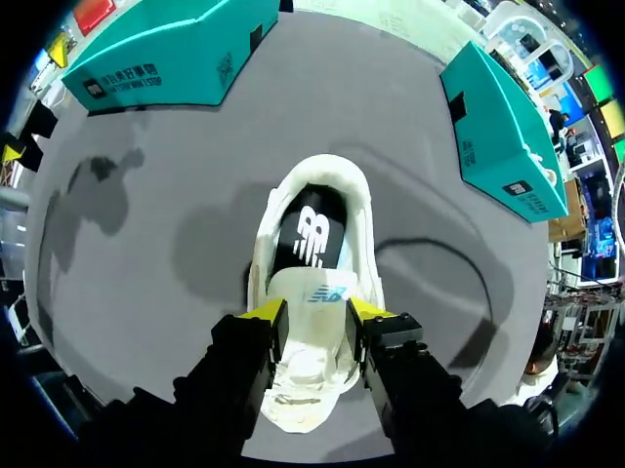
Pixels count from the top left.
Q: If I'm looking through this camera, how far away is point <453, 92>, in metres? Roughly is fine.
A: It's roughly 0.30 m from the lens.
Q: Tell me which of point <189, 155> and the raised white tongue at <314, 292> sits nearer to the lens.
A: Closer: the raised white tongue at <314, 292>
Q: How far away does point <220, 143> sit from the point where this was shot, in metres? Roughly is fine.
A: 0.22 m from the camera.
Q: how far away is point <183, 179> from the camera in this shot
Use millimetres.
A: I'd estimate 210 mm.
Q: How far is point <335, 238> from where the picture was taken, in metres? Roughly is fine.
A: Roughly 0.19 m from the viewpoint.
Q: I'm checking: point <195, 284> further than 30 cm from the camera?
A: No.
